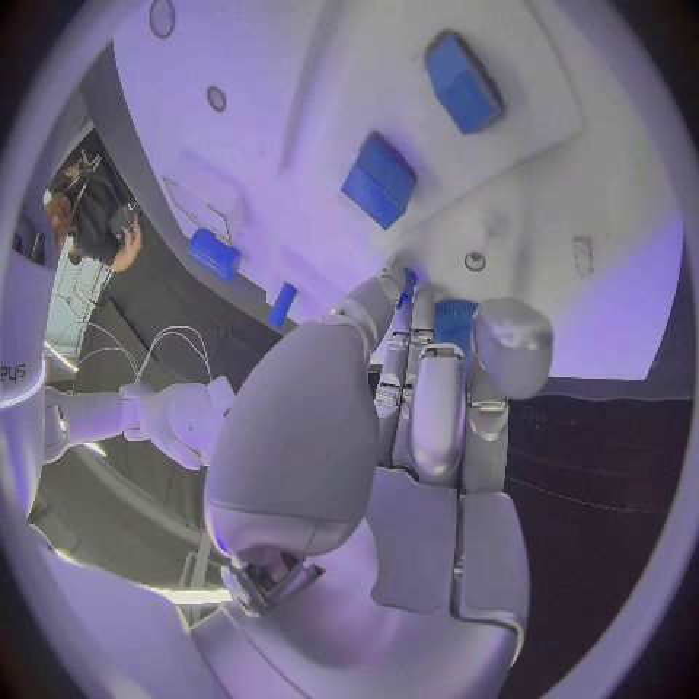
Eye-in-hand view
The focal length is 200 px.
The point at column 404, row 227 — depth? It's about 8.7 cm away.
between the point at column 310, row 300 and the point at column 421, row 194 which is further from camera The farther one is the point at column 310, row 300.
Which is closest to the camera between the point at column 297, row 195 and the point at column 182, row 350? The point at column 297, row 195 is closer to the camera.
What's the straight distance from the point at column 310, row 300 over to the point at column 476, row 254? They're about 16.0 cm apart.
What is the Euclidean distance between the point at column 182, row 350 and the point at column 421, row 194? Straight line: 130.8 cm.
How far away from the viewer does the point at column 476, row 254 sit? 8.4 cm, roughly.
